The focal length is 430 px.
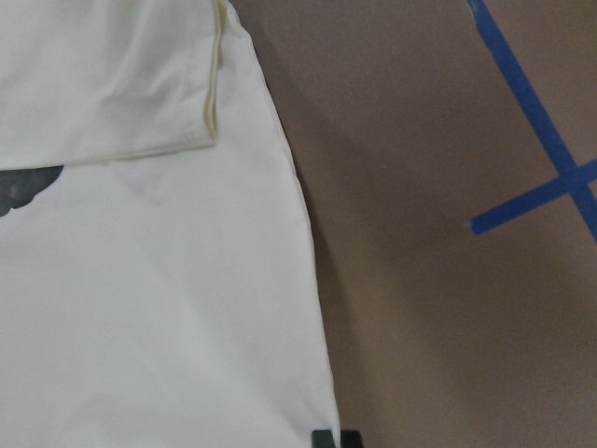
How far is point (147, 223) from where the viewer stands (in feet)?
1.016

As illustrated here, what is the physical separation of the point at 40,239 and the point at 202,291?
0.496 ft

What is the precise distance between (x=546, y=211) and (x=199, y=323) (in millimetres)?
220

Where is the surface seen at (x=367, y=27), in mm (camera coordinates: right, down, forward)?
(43, -122, 270)

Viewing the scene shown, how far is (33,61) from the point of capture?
33.9cm

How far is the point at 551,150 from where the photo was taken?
24.2 centimetres

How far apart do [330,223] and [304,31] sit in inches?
4.98

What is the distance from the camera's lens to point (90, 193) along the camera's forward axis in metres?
0.324

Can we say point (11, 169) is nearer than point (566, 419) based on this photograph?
No

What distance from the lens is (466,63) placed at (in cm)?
25.5

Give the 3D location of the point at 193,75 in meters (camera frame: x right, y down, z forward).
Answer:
(-0.074, -0.103, 0.301)

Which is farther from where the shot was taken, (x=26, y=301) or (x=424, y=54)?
(x=26, y=301)

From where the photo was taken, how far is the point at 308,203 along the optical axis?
28.1cm

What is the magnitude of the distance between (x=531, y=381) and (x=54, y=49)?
0.403 meters

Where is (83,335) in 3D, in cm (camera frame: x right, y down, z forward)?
(-16.1, 8.4, 32.1)

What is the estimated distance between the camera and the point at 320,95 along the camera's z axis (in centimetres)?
27.9

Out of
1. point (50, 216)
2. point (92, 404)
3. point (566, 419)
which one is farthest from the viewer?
point (50, 216)

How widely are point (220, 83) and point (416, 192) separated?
0.494 ft

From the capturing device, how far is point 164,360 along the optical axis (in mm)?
293

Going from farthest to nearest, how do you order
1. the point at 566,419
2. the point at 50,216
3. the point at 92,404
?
the point at 50,216 → the point at 92,404 → the point at 566,419

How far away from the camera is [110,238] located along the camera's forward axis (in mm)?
318

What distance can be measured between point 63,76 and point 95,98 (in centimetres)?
3.6

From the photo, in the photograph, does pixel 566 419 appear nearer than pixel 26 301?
Yes
